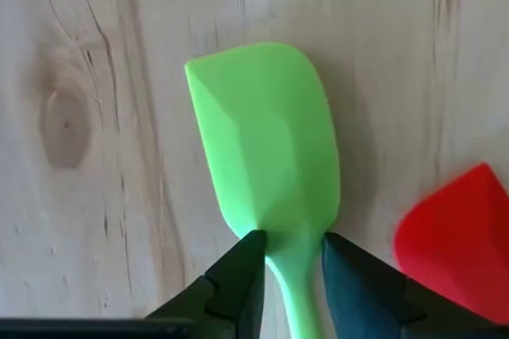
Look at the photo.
**Question:** My fingers need to get to the green spatula at (268, 140). Left or right, up or down, forward or back, by how much each? Give it in centimeters.
**Answer:** 0.8 centimetres to the left; 3.6 centimetres up; 0.2 centimetres back

**Question:** Relative to my fingertips, how far to the side is the red spatula at (480, 249)? Give it in centimeters.
**Answer:** 5.5 centimetres to the right

**Question:** Tell me how far into the scene the red spatula at (480, 249) sits, measured from the camera. Give it in centimeters.
**Answer:** ~10.2 centimetres

